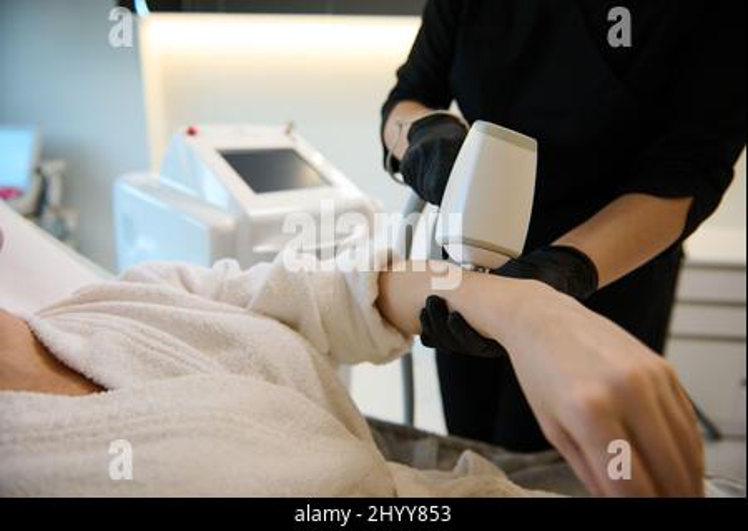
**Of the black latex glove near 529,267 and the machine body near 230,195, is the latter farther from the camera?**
Yes

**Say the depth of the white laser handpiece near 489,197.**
About 80.1 centimeters from the camera.

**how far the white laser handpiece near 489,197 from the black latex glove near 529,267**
They're about 14.1 centimeters apart.

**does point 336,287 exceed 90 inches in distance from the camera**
No

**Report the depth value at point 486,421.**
Approximately 127.8 centimeters.

